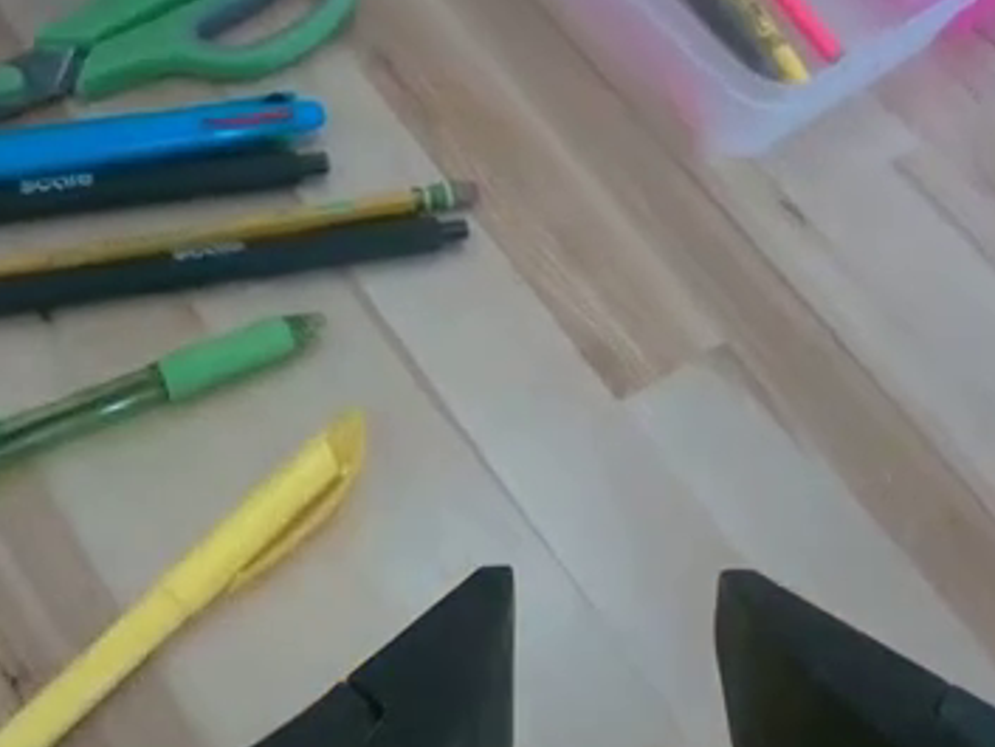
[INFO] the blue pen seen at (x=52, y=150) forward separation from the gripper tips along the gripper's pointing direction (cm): 16.3
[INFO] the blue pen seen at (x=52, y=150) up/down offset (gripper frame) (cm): 4.5 up
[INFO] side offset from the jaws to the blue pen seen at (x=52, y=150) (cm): 14.1 left
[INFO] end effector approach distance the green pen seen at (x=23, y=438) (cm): 10.7
